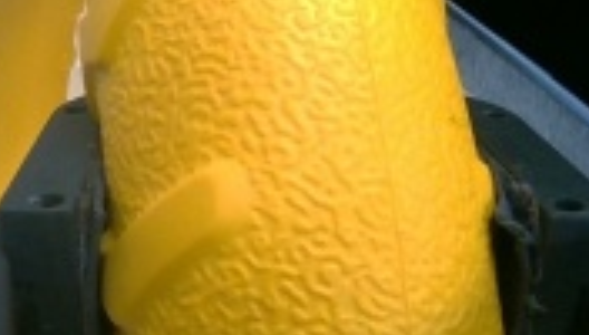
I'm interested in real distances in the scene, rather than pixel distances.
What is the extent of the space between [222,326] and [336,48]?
0.093 ft

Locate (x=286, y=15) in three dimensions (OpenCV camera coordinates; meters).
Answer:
(-0.001, -0.015, 0.070)

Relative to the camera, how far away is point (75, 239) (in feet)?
0.24

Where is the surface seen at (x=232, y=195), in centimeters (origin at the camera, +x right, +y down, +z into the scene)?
(-0.6, 0.3, 6.7)

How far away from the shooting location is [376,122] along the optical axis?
7.0 cm

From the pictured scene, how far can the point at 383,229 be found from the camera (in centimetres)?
6.8

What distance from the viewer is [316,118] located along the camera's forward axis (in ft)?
0.22

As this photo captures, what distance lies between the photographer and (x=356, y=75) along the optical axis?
0.07m

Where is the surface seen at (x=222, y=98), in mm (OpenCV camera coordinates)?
(-7, -7, 69)

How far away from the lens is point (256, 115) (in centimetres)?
6.8

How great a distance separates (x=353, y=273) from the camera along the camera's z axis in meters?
0.07

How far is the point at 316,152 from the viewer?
68 mm

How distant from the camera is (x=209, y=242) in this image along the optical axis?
6.8 centimetres

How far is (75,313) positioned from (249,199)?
0.02 meters
